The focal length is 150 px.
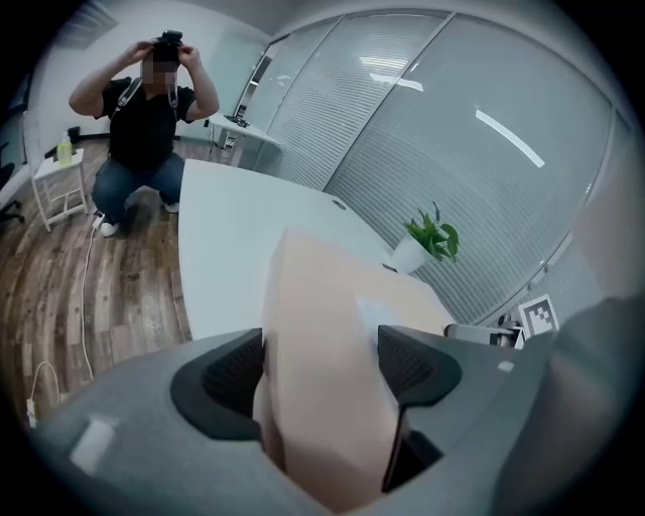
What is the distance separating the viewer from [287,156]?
112.3 cm

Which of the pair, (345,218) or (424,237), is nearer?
(424,237)

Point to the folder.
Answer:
[323,292]

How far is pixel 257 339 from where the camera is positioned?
74 millimetres

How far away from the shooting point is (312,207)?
41.2 centimetres

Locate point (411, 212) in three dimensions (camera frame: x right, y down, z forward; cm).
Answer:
(41.1, -19.9, 62.0)

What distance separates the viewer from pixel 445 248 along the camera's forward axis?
35.3 cm

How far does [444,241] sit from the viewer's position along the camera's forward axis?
355 millimetres

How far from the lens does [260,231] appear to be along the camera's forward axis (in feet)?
0.73

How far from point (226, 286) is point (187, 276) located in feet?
0.13

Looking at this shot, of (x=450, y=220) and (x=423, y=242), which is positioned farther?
(x=450, y=220)

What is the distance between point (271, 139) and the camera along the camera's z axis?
1.13m

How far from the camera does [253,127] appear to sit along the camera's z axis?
129.0 cm

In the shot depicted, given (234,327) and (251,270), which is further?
(251,270)

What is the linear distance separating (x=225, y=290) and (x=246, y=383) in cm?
9.3

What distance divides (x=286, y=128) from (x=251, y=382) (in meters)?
1.60

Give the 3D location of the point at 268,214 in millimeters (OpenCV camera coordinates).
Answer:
(-97, -77, 268)

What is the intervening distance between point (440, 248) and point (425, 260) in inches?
2.40
